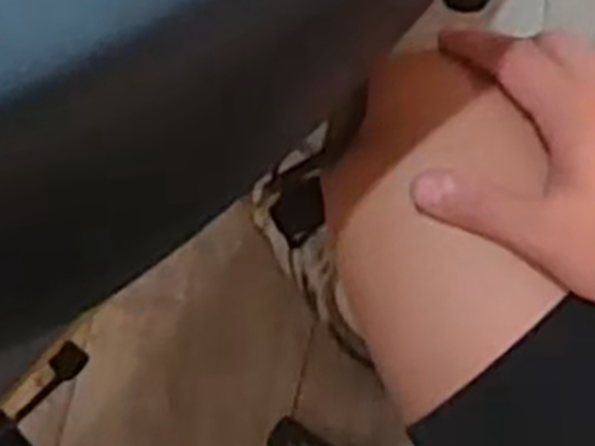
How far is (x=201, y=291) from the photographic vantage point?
1011 mm

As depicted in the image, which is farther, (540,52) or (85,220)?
(540,52)

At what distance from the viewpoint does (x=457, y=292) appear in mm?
469

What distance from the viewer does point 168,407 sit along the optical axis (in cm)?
100.4

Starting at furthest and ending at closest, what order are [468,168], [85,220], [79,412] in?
[79,412]
[468,168]
[85,220]

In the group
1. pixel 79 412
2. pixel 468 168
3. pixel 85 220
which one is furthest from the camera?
pixel 79 412

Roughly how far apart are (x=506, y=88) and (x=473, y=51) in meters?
0.025

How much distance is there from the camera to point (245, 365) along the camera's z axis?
39.47 inches

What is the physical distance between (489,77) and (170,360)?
58.8cm

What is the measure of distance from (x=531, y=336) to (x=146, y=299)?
595 millimetres

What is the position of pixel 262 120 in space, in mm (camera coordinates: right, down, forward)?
(-13, -38, 418)

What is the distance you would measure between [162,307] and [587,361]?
1.983 feet

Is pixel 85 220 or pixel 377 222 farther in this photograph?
pixel 377 222

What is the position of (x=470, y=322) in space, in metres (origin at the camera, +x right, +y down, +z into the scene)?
(0.073, 0.042, 0.470)

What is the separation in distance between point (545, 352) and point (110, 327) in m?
0.608

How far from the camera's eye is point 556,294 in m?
0.454

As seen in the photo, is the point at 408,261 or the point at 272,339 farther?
the point at 272,339

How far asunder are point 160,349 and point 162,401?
0.153ft

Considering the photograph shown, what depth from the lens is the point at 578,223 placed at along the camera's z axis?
0.447m

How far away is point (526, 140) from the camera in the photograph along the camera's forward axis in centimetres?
46.9

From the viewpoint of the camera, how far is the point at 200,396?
3.293 ft

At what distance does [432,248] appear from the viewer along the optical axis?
0.467 m

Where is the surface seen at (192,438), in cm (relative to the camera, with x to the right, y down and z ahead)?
(-9.5, 19.4, 100.0)
